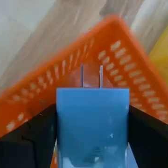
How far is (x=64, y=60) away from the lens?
10.5cm

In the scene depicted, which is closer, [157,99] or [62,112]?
[62,112]

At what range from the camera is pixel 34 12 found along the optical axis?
149mm

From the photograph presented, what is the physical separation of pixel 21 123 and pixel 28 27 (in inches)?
3.63

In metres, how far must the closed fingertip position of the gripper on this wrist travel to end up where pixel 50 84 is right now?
0.050

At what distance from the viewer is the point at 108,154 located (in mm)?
90

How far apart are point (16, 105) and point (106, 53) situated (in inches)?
3.51

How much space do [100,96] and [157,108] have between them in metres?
0.076

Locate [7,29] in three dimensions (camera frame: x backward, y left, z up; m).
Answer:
(-0.142, 0.073, 0.053)

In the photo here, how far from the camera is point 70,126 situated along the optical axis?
3.48 inches

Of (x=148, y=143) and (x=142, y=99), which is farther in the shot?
(x=142, y=99)

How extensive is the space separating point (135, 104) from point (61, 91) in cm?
9.9

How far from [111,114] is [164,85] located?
0.056 meters

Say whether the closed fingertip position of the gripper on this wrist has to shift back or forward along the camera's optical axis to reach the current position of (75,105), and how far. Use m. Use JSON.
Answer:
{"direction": "back", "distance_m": 0.021}

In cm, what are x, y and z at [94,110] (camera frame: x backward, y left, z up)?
(-8.9, -0.6, -1.6)

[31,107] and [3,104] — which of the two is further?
[31,107]

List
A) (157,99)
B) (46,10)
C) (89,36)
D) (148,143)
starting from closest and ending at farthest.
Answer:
(148,143) < (89,36) < (157,99) < (46,10)

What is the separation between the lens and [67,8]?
15.8cm

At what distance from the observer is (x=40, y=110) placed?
144mm

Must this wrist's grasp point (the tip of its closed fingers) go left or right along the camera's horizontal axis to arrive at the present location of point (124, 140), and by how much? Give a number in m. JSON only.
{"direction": "right", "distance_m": 0.019}

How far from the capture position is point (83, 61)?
0.148 metres

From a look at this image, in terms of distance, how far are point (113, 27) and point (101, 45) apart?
25mm

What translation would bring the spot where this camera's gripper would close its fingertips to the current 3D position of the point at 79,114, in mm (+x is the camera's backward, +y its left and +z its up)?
(21, 8, 2)

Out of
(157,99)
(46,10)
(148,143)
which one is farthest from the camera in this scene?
(46,10)

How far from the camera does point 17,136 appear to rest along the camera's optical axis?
0.197 feet

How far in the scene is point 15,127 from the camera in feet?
0.343

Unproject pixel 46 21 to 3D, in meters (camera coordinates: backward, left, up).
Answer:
(-0.152, 0.038, 0.063)
